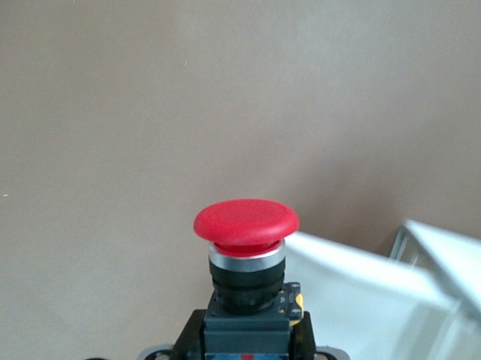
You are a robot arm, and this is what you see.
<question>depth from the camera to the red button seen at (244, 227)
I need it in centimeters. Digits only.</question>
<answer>12.6</answer>
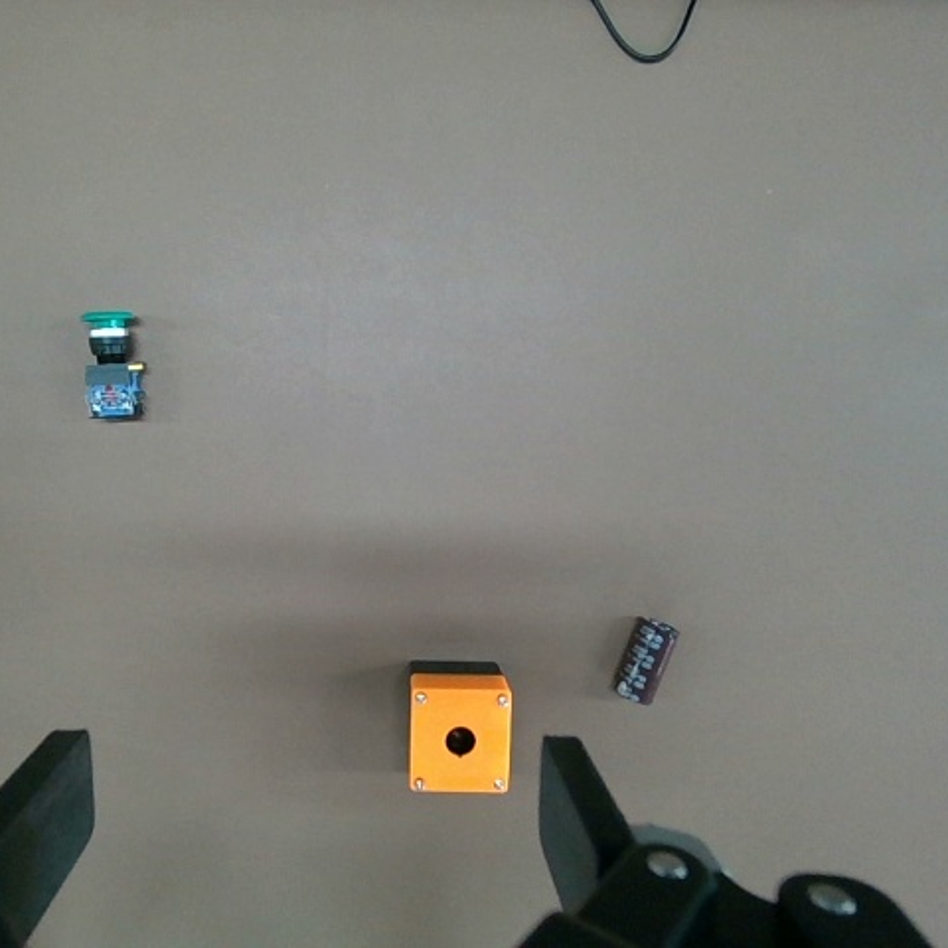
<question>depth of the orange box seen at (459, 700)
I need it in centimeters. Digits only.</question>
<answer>55.1</answer>
